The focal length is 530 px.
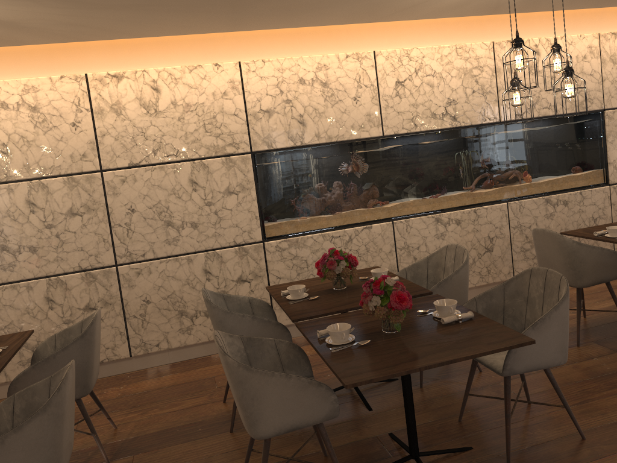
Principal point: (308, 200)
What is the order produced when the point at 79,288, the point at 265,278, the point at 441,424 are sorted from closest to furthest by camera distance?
the point at 441,424 → the point at 79,288 → the point at 265,278

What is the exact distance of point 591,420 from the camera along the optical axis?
9.72ft

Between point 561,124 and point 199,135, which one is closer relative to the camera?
point 199,135

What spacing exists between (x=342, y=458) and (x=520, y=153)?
12.0 ft

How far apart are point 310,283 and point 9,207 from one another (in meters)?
2.44

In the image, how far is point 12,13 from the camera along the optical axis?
3.05 meters

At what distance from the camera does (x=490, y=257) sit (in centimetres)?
532

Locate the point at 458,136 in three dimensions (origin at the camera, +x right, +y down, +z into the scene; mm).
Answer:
(1451, -619, 5171)

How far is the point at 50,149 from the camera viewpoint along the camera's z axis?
167 inches

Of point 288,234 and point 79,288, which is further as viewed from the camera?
point 288,234

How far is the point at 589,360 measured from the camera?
3.69 metres

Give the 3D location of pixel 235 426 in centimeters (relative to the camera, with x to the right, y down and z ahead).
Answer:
(-46, 143, 338)

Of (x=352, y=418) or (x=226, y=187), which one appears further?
(x=226, y=187)

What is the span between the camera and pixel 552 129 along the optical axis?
5.44m

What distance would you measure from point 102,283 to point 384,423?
101 inches

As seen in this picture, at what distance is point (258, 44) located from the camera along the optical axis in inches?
183

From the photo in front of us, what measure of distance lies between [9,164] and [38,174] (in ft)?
0.73

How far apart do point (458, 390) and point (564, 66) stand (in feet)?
7.38

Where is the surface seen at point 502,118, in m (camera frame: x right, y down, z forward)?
(1.91, -0.81, 5.26)

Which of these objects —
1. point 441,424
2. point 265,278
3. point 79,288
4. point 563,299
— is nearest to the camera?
point 563,299

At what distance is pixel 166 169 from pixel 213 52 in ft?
3.51

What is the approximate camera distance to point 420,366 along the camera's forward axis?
2.25 m

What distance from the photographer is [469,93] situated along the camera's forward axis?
5156 millimetres
